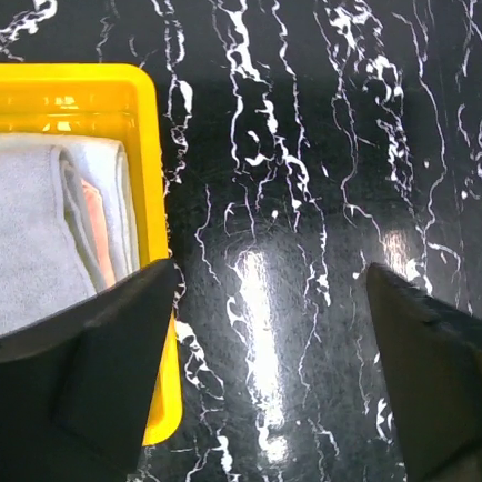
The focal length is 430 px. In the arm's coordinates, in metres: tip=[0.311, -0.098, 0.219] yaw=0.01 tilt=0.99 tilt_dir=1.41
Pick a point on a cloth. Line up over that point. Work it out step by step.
Cloth: at (9, 249)
Where the gripper would land: (206, 268)
Gap right in the picture: about -0.127 m
Gap up in the picture: about 0.010 m
Picture right, in the arm's axes = (cos(yaw), sin(yaw)) = (cos(0.01), sin(0.01)) = (1.000, 0.010)
Picture up, in the arm's axes = (-sin(yaw), cos(yaw)) = (-0.010, 1.000)
Move = gap right * picture right + gap up * picture up = -0.127 * (1.000, 0.010) + 0.010 * (-0.010, 1.000) = (-0.127, 0.009) m
New position = tip + move = (0.311, -0.098) + (-0.127, 0.009) = (0.184, -0.089) m
Distance to move = sqrt((-0.127)^2 + 0.009^2) = 0.127 m
Lined up to begin with (within 0.02 m)? 0.127 >= 0.02, so no
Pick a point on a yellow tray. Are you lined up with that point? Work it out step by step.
Yellow tray: at (86, 99)
Where the gripper would land: (206, 268)
Gap right in the picture: about -0.093 m
Gap up in the picture: about 0.118 m
Picture right, in the arm's axes = (cos(yaw), sin(yaw)) = (cos(0.01), sin(0.01)) = (1.000, 0.010)
Picture up, in the arm's axes = (-sin(yaw), cos(yaw)) = (-0.010, 1.000)
Move = gap right * picture right + gap up * picture up = -0.093 * (1.000, 0.010) + 0.118 * (-0.010, 1.000) = (-0.094, 0.117) m
New position = tip + move = (0.311, -0.098) + (-0.094, 0.117) = (0.217, 0.019) m
Distance to move = sqrt((-0.094)^2 + 0.117^2) = 0.150 m
Lined up (within 0.02 m)? 0.150 >= 0.02, so no
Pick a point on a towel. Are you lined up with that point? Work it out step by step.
Towel: at (98, 157)
Where the gripper would land: (206, 268)
Gap right in the picture: about -0.082 m
Gap up in the picture: about 0.078 m
Picture right, in the arm's axes = (cos(yaw), sin(yaw)) = (cos(0.01), sin(0.01)) = (1.000, 0.010)
Picture up, in the arm's axes = (-sin(yaw), cos(yaw)) = (-0.010, 1.000)
Move = gap right * picture right + gap up * picture up = -0.082 * (1.000, 0.010) + 0.078 * (-0.010, 1.000) = (-0.083, 0.077) m
New position = tip + move = (0.311, -0.098) + (-0.083, 0.077) = (0.228, -0.021) m
Distance to move = sqrt((-0.083)^2 + 0.077^2) = 0.113 m
Lined up (within 0.02 m)? 0.113 >= 0.02, so no
